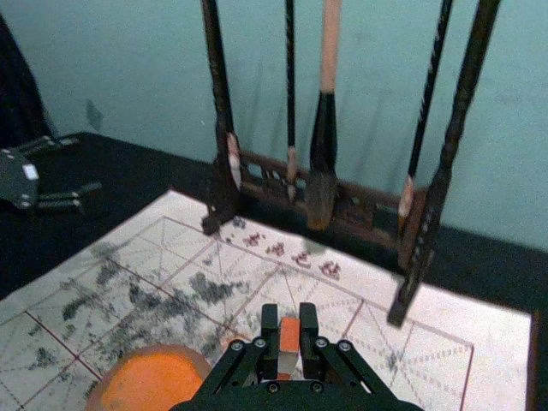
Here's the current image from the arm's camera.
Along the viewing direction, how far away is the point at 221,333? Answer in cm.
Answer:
32.1 centimetres.
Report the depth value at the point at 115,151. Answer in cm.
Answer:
68.4 centimetres.
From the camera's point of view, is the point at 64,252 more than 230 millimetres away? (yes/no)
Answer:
Yes.
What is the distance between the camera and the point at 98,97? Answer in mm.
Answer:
706 millimetres.
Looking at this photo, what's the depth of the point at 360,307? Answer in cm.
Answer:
33.3 centimetres.
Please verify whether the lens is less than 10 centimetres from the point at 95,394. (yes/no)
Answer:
No.
